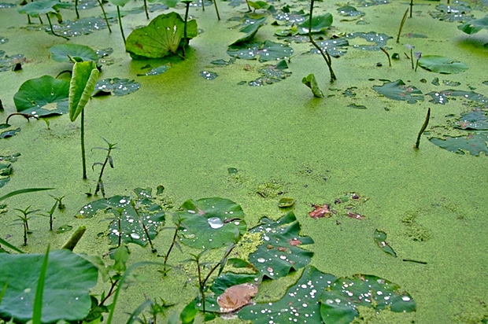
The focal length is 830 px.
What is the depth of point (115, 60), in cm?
488.0
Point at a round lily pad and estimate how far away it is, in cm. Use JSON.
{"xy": [42, 97], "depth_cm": 423.4}
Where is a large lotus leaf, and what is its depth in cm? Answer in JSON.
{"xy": [160, 36], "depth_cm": 479.6}
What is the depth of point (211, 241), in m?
3.137
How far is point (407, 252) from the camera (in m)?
3.095
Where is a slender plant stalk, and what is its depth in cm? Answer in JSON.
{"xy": [83, 145], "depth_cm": 355.0}
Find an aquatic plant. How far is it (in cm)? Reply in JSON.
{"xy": [81, 98], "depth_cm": 330.9}
